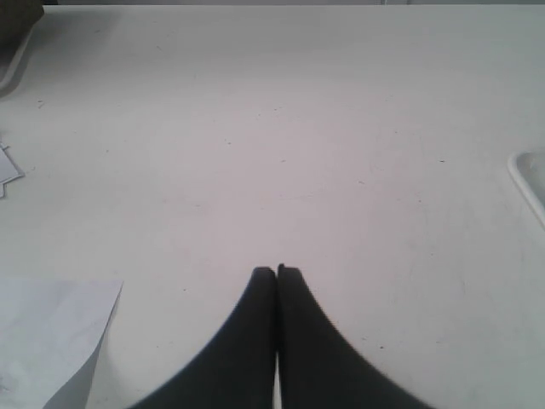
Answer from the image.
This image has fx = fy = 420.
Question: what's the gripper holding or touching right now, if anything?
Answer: nothing that i can see

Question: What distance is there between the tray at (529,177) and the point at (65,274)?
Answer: about 36.7 cm

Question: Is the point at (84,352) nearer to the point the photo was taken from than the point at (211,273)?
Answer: yep

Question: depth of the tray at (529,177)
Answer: about 35.4 cm

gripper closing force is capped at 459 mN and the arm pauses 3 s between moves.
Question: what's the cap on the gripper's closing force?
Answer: the closing force is capped at 459 mN.

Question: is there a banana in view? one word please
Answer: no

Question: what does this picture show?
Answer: a mostly bare, scuffed white surface with a dark gripper at the bottom, a sheet of something pale in the lower left corner, and a few other objects cut off at the edges.

